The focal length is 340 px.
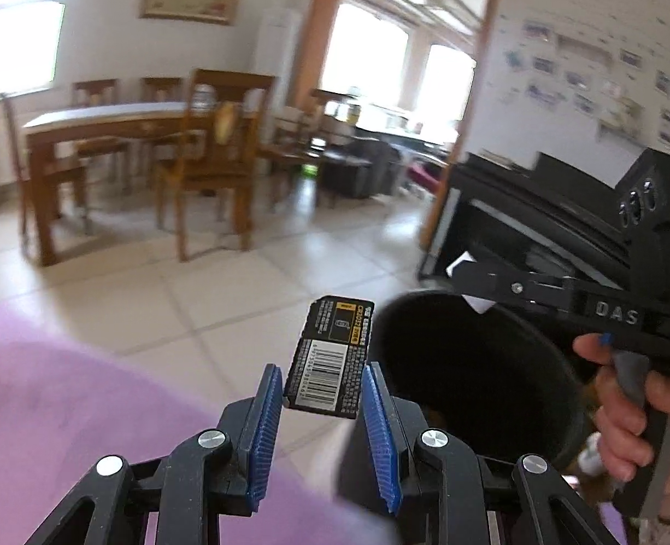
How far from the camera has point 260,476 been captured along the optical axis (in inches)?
2.78

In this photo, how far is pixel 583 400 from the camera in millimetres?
302

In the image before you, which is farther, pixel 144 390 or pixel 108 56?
pixel 108 56

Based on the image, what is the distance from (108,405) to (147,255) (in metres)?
1.769

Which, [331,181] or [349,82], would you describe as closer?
[331,181]

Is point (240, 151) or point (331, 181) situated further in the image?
point (331, 181)

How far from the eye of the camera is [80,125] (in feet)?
4.019

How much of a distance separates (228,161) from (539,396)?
185.8 centimetres

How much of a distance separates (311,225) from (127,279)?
1.400 meters

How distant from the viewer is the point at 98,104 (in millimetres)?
2167

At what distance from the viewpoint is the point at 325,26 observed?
2.971 metres

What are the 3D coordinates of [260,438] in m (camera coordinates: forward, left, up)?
(0.078, 0.019, -0.043)

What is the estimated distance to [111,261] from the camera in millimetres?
1579

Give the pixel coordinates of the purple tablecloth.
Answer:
(15,422)

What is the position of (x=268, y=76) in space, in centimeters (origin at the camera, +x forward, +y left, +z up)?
(145.7, 31.8, 98.4)

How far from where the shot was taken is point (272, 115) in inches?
125.35

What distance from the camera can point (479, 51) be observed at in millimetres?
1868

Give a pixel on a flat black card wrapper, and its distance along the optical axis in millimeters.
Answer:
(330, 358), 125 millimeters

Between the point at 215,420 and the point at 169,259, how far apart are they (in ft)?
5.710
